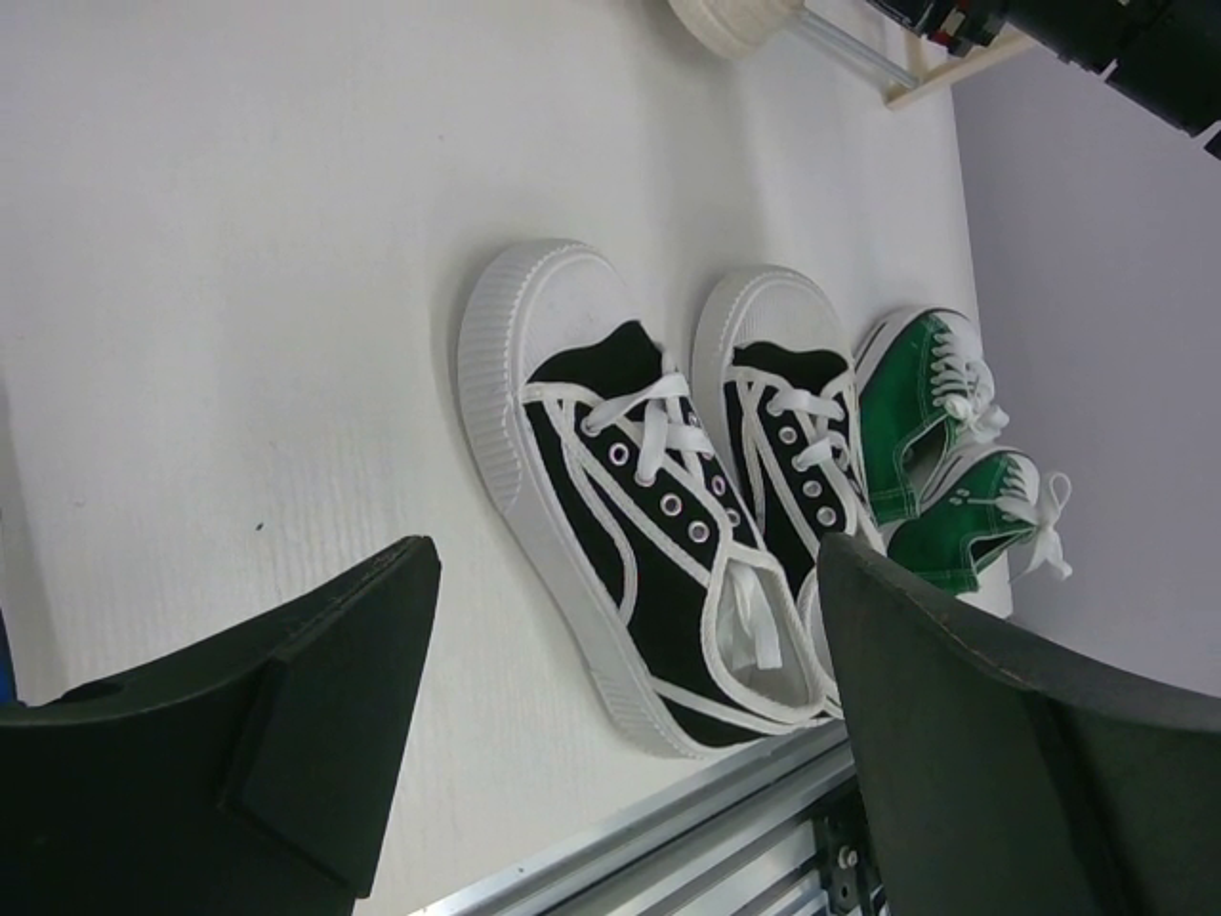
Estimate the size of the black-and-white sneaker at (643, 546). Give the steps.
True size ≈ 23.0 cm
Edge pixels: (497, 260), (743, 741)
Size in pixels = √((743 − 497)² + (741 − 260)²) = 540 px
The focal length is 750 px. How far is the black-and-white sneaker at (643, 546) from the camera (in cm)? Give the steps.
Distance from the camera = focal length × true size ÷ size in pixels = 750 × 23.0 ÷ 540 = 31.9 cm
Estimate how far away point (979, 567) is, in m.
0.523
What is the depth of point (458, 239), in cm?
32.2
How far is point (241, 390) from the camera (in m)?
0.257
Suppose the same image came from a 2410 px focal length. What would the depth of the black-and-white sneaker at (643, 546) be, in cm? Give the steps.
Distance from the camera = focal length × true size ÷ size in pixels = 2410 × 23.0 ÷ 540 = 102.6 cm
